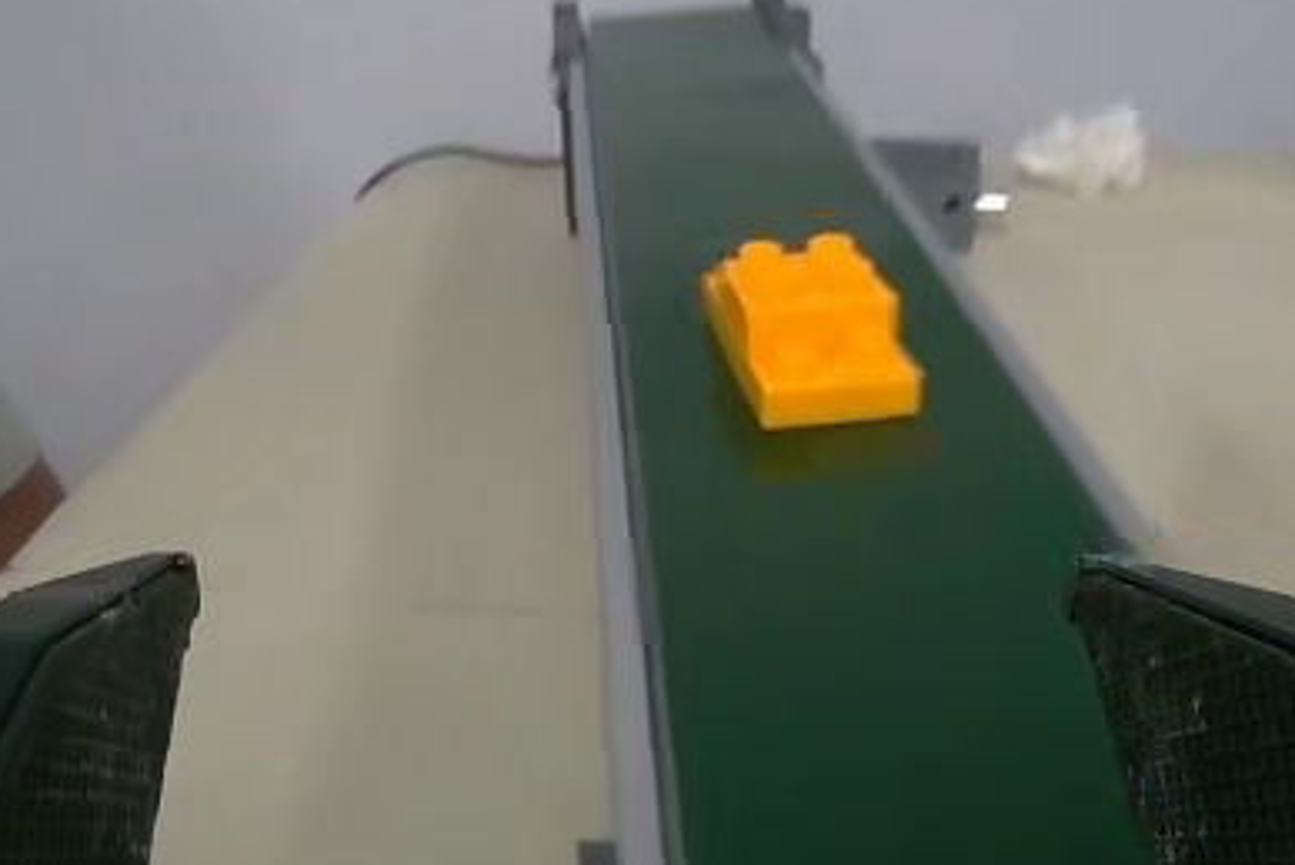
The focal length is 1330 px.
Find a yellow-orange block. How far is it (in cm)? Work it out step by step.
Location: (806, 318)
Endpoints: (729, 360), (894, 307)
Span in the image = sqrt((894 - 729)^2 + (360 - 307)^2) = 173 px
Physical span ≈ 3.5 cm
Distance from the camera = focal length * physical span / span in the image = 1330 * 3.5 / 173 = 26.9 cm
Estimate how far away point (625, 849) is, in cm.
17.0
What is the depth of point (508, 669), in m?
0.322
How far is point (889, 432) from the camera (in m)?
0.258
